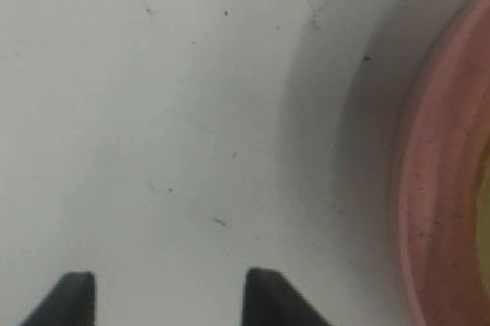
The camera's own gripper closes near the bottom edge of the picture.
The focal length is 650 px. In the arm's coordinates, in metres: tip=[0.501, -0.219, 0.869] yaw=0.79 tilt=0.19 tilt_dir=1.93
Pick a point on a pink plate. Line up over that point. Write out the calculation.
Pink plate: at (485, 64)
Where the gripper would land: (135, 171)
Error right in the image ≈ 0.129 m
Error up in the image ≈ 0.039 m
Image right, in the arm's axes = (cos(yaw), sin(yaw)) = (cos(0.79), sin(0.79)) = (0.704, 0.710)
Image up, in the arm's axes = (-sin(yaw), cos(yaw)) = (-0.710, 0.704)
Move = error right × image right + error up × image up = 0.129 × (0.704, 0.710) + 0.039 × (-0.710, 0.704) = (0.063, 0.119) m
Goal = tip + move = (0.501, -0.219) + (0.063, 0.119) = (0.564, -0.100) m
Length of the move = √(0.063² + 0.119²) = 0.135 m
Lined up before moving (within 0.02 m)? 0.135 ≥ 0.02, so no
